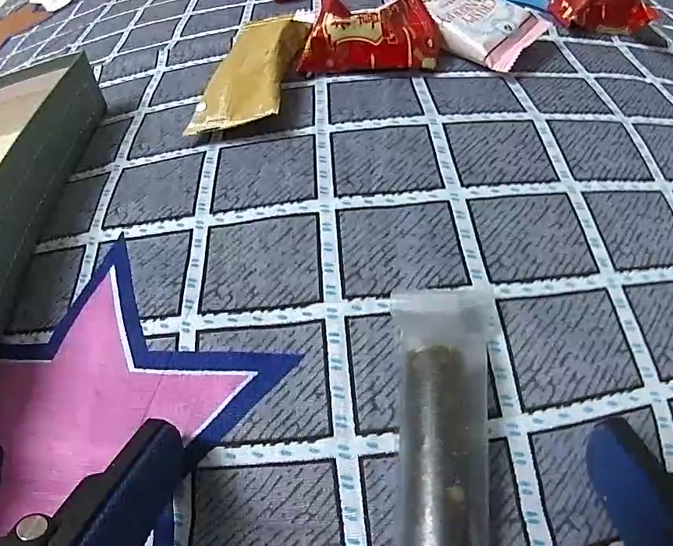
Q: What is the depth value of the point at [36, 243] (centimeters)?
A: 15.8 centimeters.
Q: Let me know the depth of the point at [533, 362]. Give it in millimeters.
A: 117 millimeters.
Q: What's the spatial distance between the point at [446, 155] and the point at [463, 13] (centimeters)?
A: 9.4 centimeters.
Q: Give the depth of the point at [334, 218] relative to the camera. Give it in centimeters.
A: 15.2 centimeters.
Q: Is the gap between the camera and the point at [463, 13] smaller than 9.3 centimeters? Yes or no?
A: No.
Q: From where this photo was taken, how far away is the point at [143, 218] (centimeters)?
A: 16.0 centimeters.
